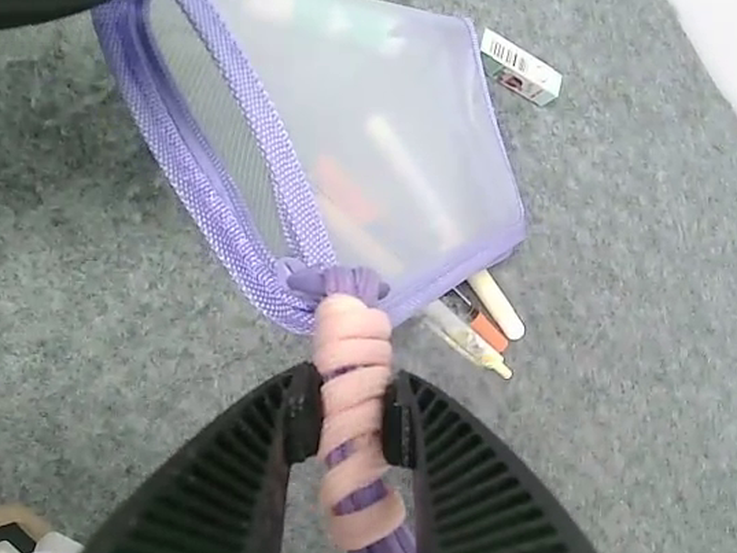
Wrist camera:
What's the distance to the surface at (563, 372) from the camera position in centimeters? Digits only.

35.3

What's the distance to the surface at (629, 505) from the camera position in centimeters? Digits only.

35.9

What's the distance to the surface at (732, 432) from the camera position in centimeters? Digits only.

40.9

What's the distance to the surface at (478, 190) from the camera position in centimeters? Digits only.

34.6

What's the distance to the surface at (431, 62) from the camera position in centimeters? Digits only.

34.6

